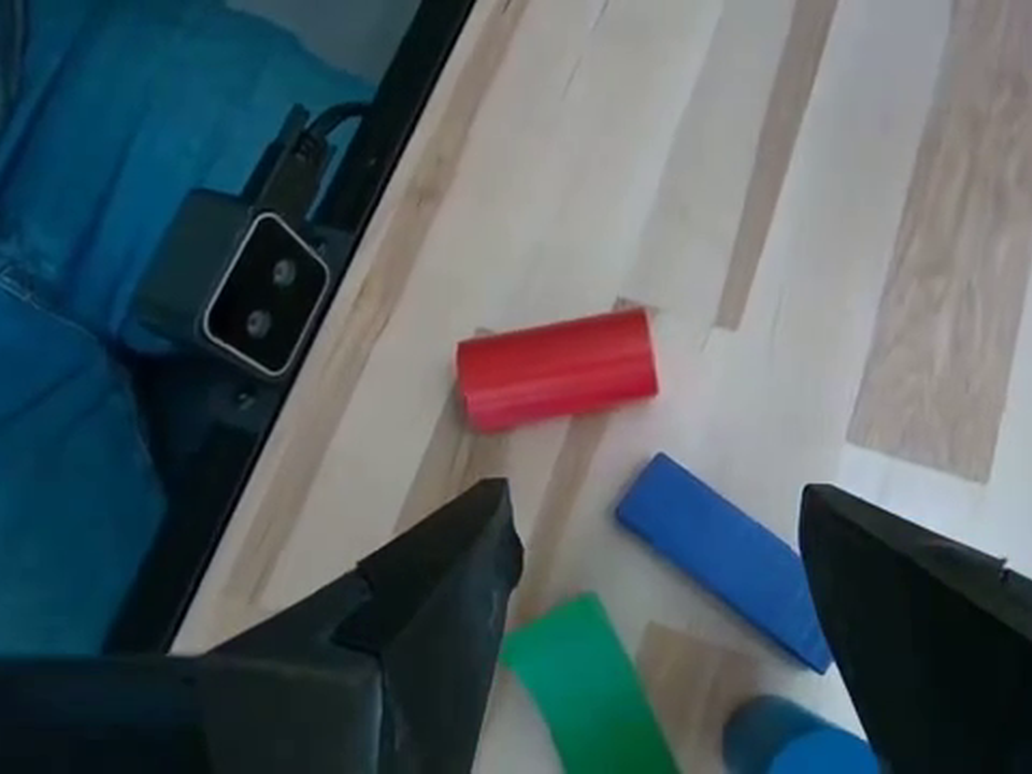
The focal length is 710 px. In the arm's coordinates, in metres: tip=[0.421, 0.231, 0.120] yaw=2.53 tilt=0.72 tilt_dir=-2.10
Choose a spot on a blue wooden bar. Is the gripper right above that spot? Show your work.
Blue wooden bar: at (725, 557)
Going straight down, the gripper lands at: (660, 579)
Gap right in the picture: about 0.019 m
Gap up in the picture: about 0.005 m
Picture right, in the arm's axes = (cos(yaw), sin(yaw)) = (cos(2.53), sin(2.53)) = (-0.819, 0.574)
Picture up, in the arm's axes = (-sin(yaw), cos(yaw)) = (-0.574, -0.819)
Move = gap right * picture right + gap up * picture up = 0.019 * (-0.819, 0.574) + 0.005 * (-0.574, -0.819) = (-0.018, 0.007) m
Target = tip + move = (0.421, 0.231) + (-0.018, 0.007) = (0.403, 0.238) m
Distance to move = sqrt((-0.018)^2 + 0.007^2) = 0.019 m
Lined up (within 0.02 m)? 0.019 < 0.02, so yes
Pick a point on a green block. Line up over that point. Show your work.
Green block: at (590, 676)
Going straight down, the gripper lands at: (660, 579)
Gap right in the picture: about -0.022 m
Gap up in the picture: about -0.029 m
Picture right, in the arm's axes = (cos(yaw), sin(yaw)) = (cos(2.53), sin(2.53)) = (-0.819, 0.574)
Picture up, in the arm's axes = (-sin(yaw), cos(yaw)) = (-0.574, -0.819)
Move = gap right * picture right + gap up * picture up = -0.022 * (-0.819, 0.574) + (-0.029) * (-0.574, -0.819) = (0.035, 0.011) m
Target = tip + move = (0.421, 0.231) + (0.035, 0.011) = (0.456, 0.242) m
Distance to move = sqrt(0.035^2 + 0.011^2) = 0.037 m
Lined up already (within 0.02 m)? 0.037 >= 0.02, so no
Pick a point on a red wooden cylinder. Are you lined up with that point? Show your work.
Red wooden cylinder: at (557, 368)
Going straight down, the gripper lands at: (660, 579)
Gap right in the picture: about -0.029 m
Gap up in the picture: about 0.059 m
Picture right, in the arm's axes = (cos(yaw), sin(yaw)) = (cos(2.53), sin(2.53)) = (-0.819, 0.574)
Picture up, in the arm's axes = (-sin(yaw), cos(yaw)) = (-0.574, -0.819)
Move = gap right * picture right + gap up * picture up = -0.029 * (-0.819, 0.574) + 0.059 * (-0.574, -0.819) = (-0.010, -0.065) m
Target = tip + move = (0.421, 0.231) + (-0.010, -0.065) = (0.411, 0.166) m
Distance to move = sqrt((-0.010)^2 + (-0.065)^2) = 0.066 m
Lined up (within 0.02 m)? 0.066 >= 0.02, so no
